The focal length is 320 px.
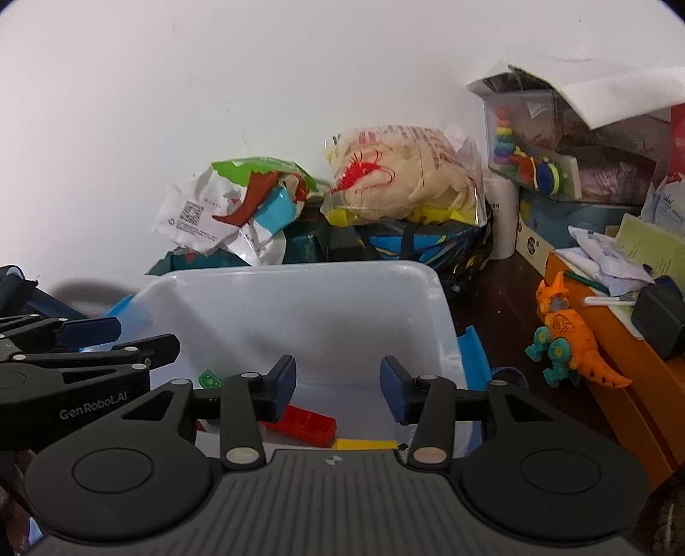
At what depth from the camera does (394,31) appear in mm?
447

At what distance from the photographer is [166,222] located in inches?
15.05

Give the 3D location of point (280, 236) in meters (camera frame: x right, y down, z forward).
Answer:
(-0.085, -0.073, 0.452)

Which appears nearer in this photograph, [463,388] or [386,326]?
[463,388]

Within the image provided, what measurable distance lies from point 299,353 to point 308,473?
0.262 meters

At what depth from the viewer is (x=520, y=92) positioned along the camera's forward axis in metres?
0.362

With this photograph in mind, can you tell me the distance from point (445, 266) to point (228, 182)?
34.3 centimetres

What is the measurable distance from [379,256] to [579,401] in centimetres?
34.7

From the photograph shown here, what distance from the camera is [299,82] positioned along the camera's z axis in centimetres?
51.0

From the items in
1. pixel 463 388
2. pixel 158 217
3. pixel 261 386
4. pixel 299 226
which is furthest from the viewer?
pixel 299 226

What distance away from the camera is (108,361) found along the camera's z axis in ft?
0.374

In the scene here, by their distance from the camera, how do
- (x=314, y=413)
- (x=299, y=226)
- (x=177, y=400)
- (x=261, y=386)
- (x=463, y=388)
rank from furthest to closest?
(x=299, y=226), (x=314, y=413), (x=463, y=388), (x=261, y=386), (x=177, y=400)

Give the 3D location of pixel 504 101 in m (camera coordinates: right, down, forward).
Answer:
(0.296, -0.331, 0.441)

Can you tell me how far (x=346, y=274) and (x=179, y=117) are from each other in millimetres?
560

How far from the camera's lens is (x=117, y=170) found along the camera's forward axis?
590 mm

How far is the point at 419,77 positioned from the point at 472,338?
51.9cm

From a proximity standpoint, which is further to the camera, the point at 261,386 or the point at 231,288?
the point at 231,288

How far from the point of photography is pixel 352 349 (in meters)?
0.298

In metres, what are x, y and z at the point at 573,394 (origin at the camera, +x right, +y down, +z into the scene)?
(0.256, 0.117, 0.264)

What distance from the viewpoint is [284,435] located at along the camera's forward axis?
0.893 ft

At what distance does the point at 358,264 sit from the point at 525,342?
252 mm

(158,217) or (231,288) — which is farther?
(158,217)

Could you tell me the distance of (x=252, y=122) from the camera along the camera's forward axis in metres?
0.552
